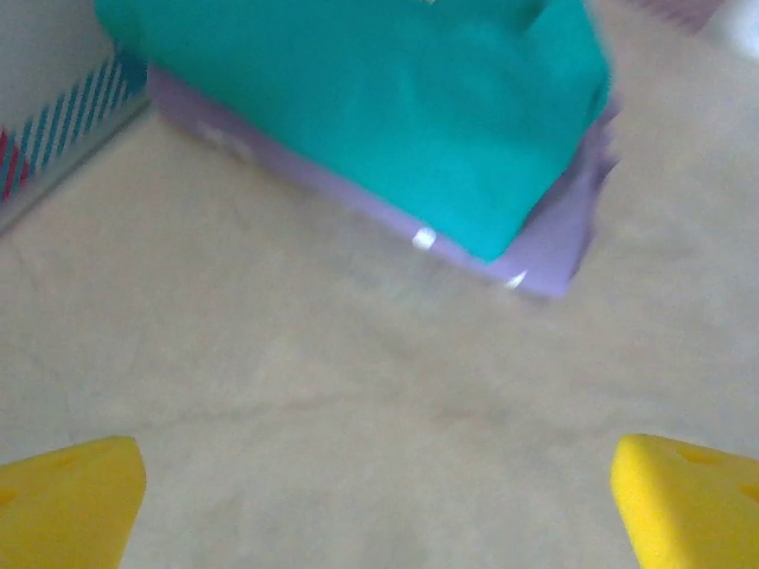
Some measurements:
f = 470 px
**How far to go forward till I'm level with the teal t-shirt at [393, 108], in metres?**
0.142

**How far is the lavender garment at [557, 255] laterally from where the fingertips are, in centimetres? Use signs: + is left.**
-9.1

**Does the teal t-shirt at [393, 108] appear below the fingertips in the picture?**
no

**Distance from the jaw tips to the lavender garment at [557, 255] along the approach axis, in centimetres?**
14.4

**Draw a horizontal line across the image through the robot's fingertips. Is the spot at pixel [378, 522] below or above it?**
below

